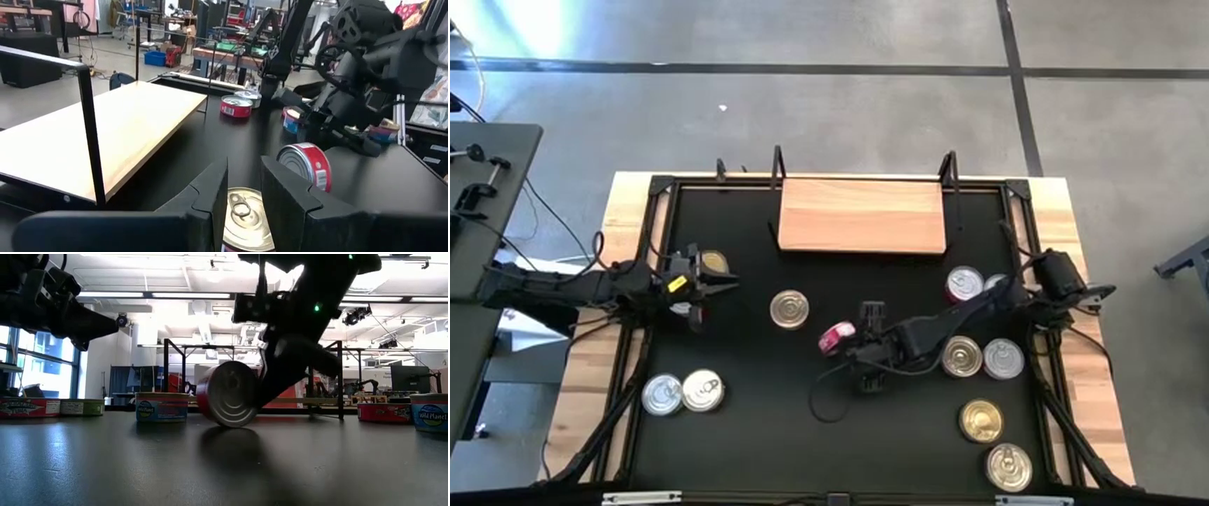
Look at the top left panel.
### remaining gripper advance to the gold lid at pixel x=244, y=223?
4.5 in

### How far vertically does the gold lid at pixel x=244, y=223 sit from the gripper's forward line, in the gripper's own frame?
5.5 in down

